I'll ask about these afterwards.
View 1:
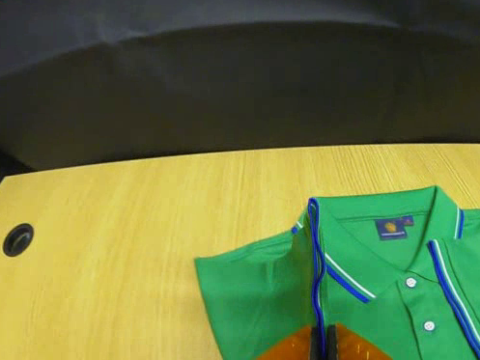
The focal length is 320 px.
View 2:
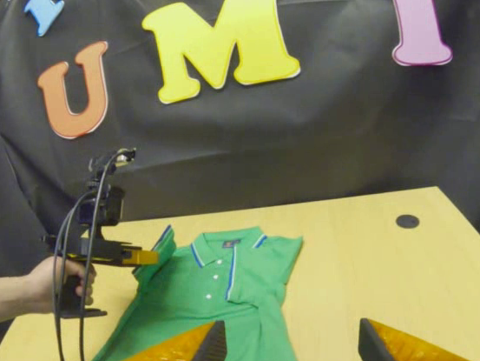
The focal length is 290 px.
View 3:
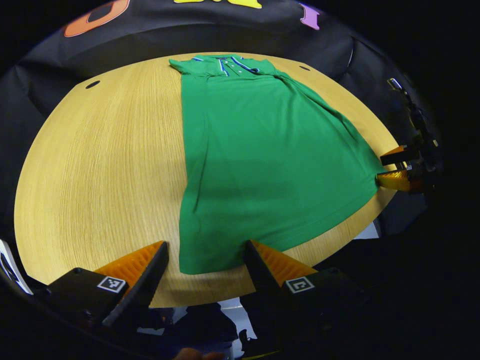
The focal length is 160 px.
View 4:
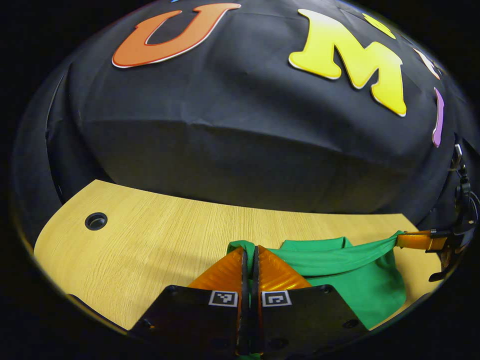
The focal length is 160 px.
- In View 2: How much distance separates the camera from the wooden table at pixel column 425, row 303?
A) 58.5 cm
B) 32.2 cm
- B) 32.2 cm
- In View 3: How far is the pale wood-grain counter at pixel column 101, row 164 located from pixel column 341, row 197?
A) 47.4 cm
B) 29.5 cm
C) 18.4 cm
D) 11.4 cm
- B) 29.5 cm
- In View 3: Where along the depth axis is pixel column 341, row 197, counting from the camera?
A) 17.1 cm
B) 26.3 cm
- A) 17.1 cm
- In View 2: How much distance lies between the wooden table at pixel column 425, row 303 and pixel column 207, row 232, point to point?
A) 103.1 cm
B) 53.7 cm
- B) 53.7 cm
